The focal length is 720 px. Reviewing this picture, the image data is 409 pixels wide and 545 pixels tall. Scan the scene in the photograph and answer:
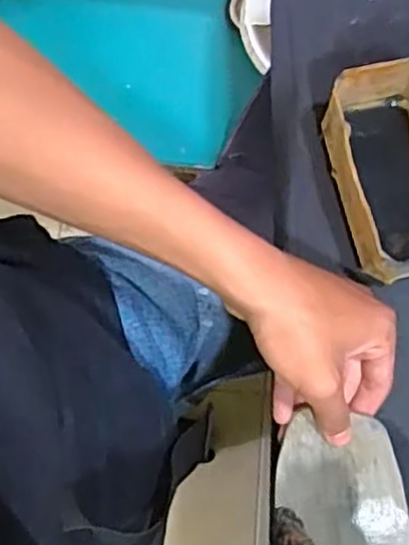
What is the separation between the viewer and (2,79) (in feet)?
1.06

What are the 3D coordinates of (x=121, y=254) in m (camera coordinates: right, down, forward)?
(-0.065, -0.015, 0.597)

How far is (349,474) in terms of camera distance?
1.437 ft

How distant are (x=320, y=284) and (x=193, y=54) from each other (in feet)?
1.50

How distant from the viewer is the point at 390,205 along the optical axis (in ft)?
1.58

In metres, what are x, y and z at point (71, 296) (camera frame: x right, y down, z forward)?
(-0.088, 0.015, 0.500)

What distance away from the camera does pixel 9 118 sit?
32.9cm

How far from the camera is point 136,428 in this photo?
0.48 m

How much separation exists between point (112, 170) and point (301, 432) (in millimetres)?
198

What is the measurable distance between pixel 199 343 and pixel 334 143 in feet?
0.77

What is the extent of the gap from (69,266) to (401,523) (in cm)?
28.5

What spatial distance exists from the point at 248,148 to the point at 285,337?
386 mm

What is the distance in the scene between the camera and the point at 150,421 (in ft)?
1.63

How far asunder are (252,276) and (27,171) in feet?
0.40

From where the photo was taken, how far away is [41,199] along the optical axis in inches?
14.04

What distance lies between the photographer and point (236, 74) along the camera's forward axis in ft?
2.53

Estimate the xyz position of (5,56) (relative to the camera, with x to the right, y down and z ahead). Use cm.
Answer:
(-8.5, -9.4, 32.4)

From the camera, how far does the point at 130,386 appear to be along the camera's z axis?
495 millimetres
